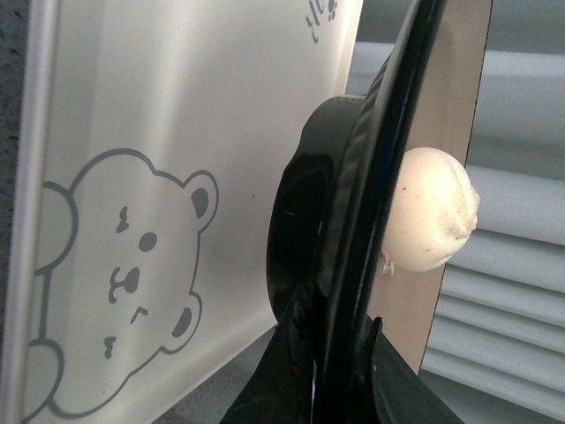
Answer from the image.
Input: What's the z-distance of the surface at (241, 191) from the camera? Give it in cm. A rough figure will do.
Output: approx. 21 cm
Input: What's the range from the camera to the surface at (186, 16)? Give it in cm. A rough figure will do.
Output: approx. 14 cm
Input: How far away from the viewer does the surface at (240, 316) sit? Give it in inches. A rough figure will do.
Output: approx. 10 in
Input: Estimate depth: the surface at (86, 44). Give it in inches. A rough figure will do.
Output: approx. 4 in
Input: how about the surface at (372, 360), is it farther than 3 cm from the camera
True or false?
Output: true
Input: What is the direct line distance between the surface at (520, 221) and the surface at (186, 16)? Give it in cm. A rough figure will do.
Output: approx. 29 cm
